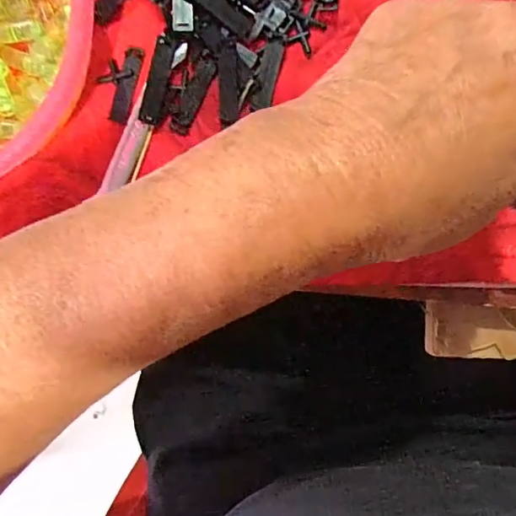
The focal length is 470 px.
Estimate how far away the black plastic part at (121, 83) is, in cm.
25.9
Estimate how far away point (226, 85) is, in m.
0.25
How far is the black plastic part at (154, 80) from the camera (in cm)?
25.6
